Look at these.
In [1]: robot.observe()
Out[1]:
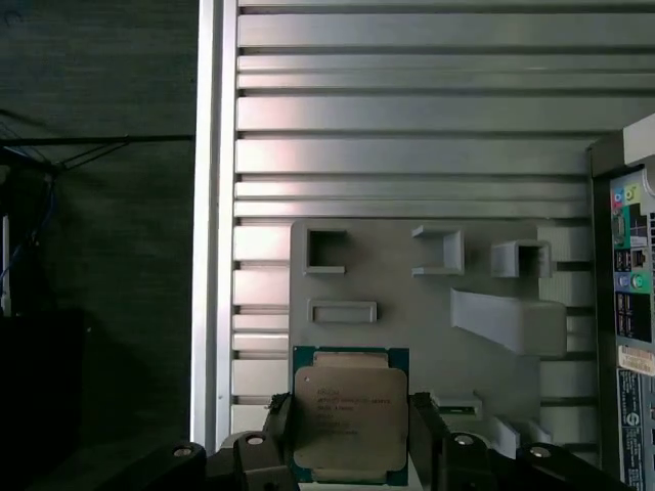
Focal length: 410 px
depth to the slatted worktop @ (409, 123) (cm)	37
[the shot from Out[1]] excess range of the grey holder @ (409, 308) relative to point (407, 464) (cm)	20
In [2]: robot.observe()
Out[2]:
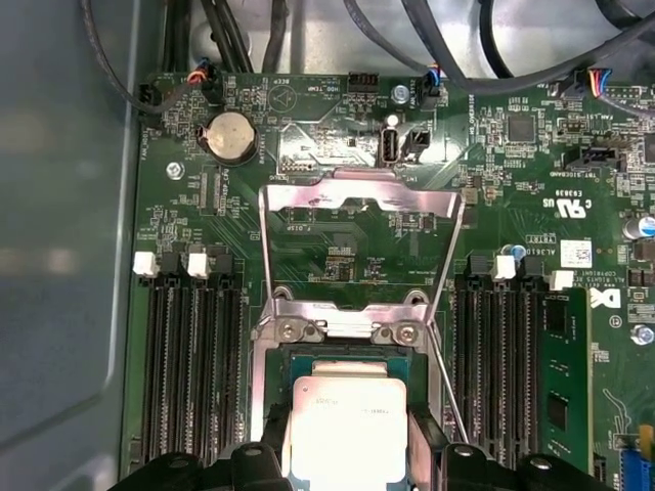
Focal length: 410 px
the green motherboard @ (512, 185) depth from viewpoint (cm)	17
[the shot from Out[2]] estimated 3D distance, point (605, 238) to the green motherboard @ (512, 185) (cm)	4
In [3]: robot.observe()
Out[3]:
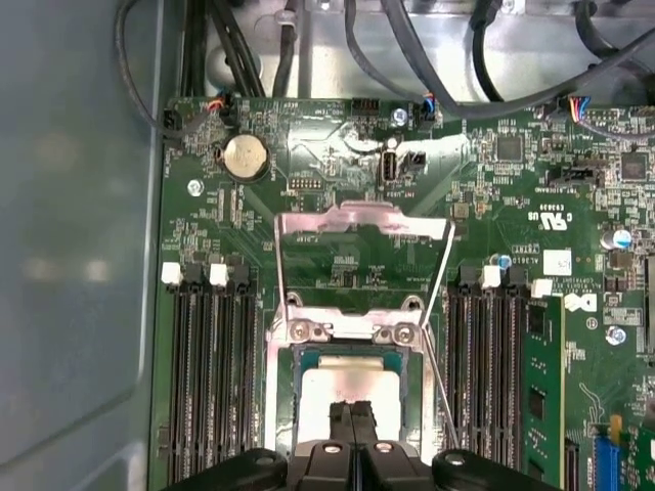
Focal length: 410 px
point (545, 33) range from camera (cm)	21
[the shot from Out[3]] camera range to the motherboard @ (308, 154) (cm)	19
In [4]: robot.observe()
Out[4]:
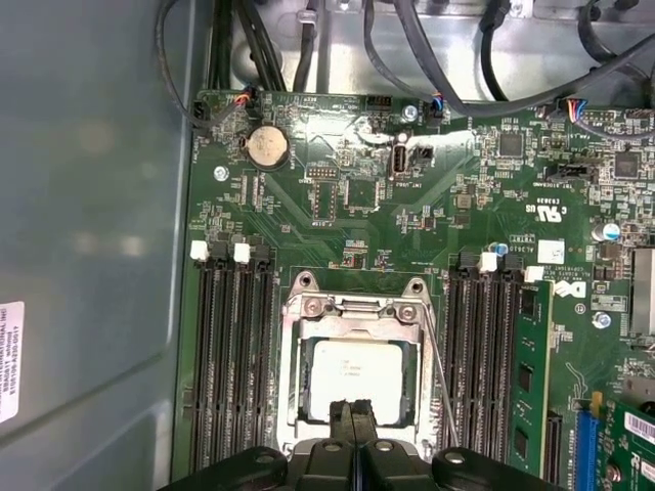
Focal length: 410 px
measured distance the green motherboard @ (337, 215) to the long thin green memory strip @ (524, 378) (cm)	12
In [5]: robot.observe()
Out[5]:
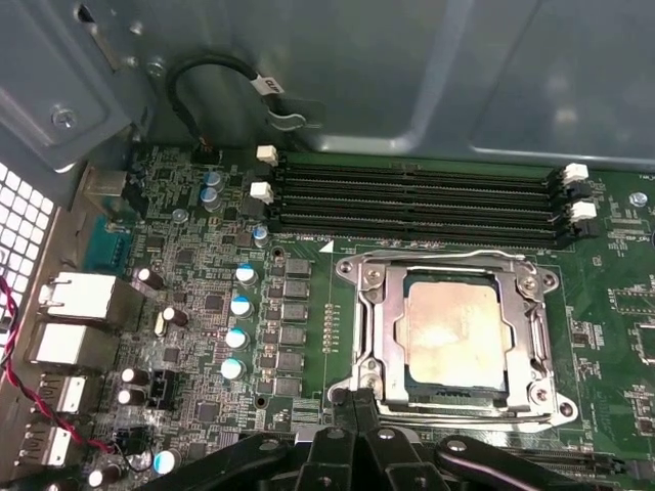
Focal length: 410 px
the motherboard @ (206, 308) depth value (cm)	18
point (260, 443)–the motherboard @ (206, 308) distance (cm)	9
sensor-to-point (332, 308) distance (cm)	18
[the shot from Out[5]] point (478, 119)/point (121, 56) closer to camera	point (121, 56)
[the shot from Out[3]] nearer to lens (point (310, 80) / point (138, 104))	point (138, 104)
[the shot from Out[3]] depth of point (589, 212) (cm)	19
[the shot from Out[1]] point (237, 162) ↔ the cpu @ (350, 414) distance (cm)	28
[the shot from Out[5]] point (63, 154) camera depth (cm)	15
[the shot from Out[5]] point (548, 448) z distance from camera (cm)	16
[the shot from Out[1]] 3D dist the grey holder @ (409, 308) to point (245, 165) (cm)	20
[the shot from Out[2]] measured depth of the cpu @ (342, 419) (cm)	15
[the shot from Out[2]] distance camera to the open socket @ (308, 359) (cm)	16
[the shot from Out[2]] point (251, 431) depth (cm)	16
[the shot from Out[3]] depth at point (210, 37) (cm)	21
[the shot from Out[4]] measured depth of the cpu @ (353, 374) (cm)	19
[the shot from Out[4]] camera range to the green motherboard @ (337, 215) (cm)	21
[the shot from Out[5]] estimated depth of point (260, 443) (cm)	10
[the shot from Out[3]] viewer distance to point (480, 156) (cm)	19
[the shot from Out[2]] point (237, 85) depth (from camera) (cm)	17
